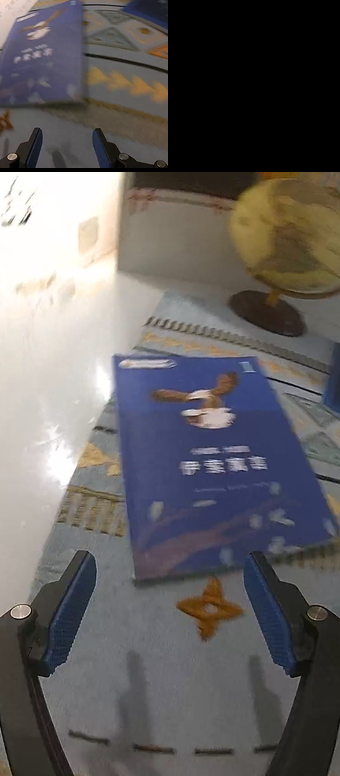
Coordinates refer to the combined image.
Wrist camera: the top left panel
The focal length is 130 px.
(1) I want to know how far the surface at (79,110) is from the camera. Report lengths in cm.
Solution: 14.2
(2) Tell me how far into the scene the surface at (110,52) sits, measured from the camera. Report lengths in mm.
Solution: 168
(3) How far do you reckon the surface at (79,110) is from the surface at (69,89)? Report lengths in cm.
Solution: 2.8
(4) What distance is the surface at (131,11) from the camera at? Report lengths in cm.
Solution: 19.5
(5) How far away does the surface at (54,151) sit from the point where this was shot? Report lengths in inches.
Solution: 5.0
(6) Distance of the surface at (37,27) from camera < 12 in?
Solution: Yes
